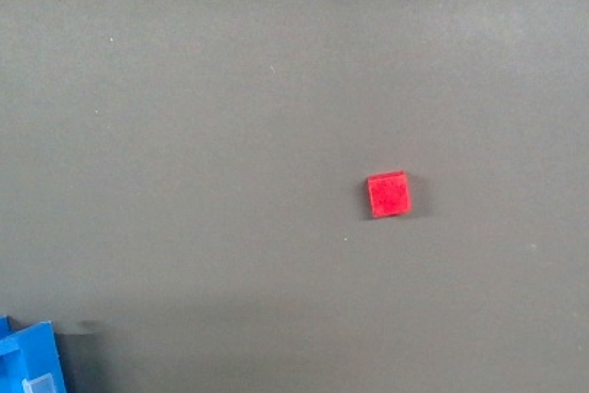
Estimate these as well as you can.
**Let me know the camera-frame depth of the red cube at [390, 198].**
The camera is 53.2 cm from the red cube at [390, 198].

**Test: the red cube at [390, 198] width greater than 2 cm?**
yep

